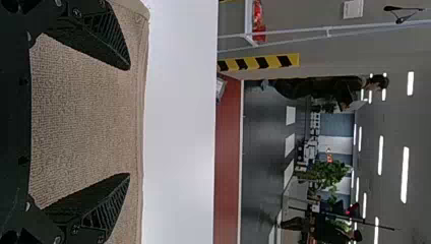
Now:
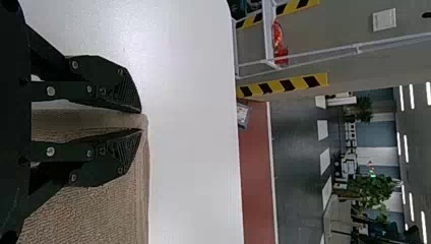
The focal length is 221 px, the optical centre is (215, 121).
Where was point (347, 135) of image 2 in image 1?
[311, 124]
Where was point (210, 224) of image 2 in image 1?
[189, 131]
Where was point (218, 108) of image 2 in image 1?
[202, 38]
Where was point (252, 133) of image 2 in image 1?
[225, 109]
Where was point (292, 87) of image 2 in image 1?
[266, 65]
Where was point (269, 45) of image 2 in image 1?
[249, 20]
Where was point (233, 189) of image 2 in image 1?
[209, 112]
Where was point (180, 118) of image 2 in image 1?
[171, 32]
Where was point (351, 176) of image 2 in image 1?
[311, 160]
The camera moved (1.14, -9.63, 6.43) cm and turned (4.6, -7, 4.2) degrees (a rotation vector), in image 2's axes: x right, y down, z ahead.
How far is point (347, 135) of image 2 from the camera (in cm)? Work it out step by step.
In image 1: (311, 124)
Lens distortion: small
Without the rotation = (311, 124) rotated by (-4.6, 7, -4.2) degrees = (346, 134)
Parallax in x = 346 − 347 = -1 px, too small to triangulate
Estimated depth ≈ 1263.1 cm
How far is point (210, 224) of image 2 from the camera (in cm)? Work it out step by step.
In image 1: (189, 131)
Lens distortion: small
Without the rotation = (189, 131) rotated by (-4.6, 7, -4.2) degrees = (217, 150)
Parallax in y = 150 − 224 = -74 px
Pixels from centre = 150 − 121 = 29 px
Depth = (focal length × move down − pixels from centre × move ahead) / parallax = (221 × (-9.63) − 29 × 6.43) / (-74) = (-2128.23 − 186.47) / (-74) = -2314.7 / (-74) = 31.3 cm
